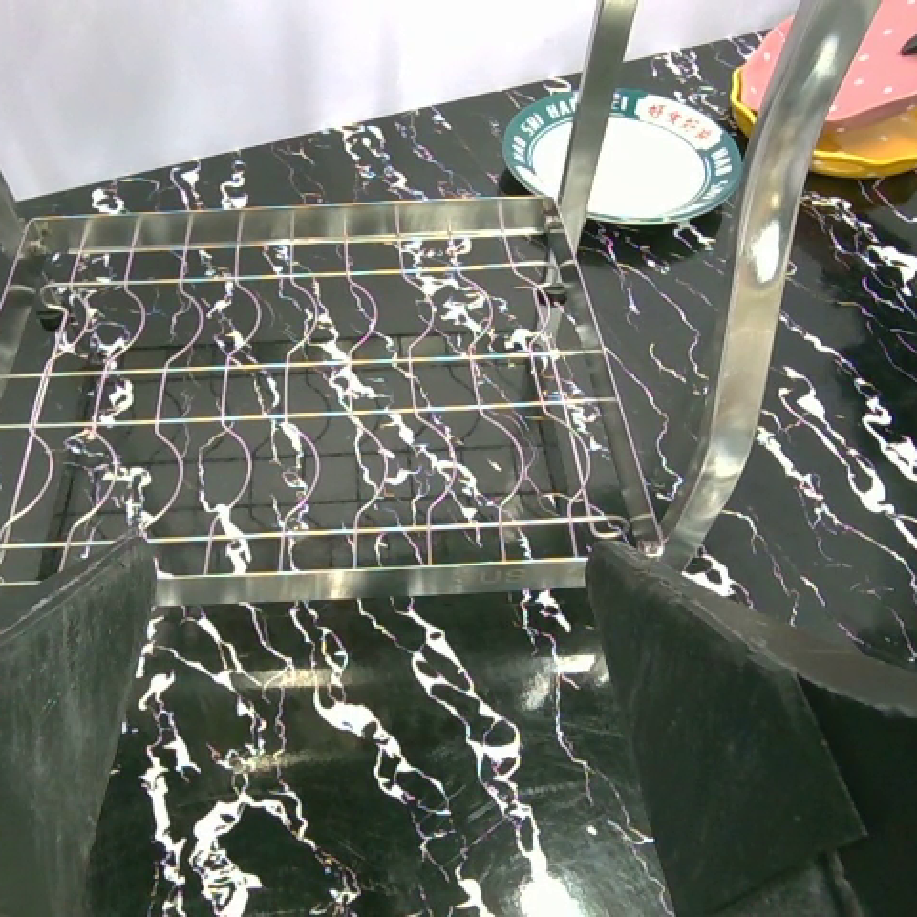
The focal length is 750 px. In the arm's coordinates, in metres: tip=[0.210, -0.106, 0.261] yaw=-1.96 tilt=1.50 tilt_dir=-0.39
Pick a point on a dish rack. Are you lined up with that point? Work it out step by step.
Dish rack: at (331, 400)
Going straight down, the gripper lands at: (393, 823)
Offset right in the image ≈ -0.042 m
Offset up in the image ≈ 0.265 m
Image right, in the arm's axes = (cos(yaw), sin(yaw)) = (cos(-1.96), sin(-1.96)) = (-0.379, -0.925)
Image up, in the arm's axes = (-sin(yaw), cos(yaw)) = (0.925, -0.379)
Move = offset right · image right + offset up · image up = -0.042 · (-0.379, -0.925) + 0.265 · (0.925, -0.379) = (0.261, -0.062) m
Goal = tip + move = (0.210, -0.106) + (0.261, -0.062) = (0.471, -0.168) m
Length of the move = √(0.261² + (-0.062)²) = 0.268 m
Lined up (within 0.02 m)? 0.268 ≥ 0.02, so no
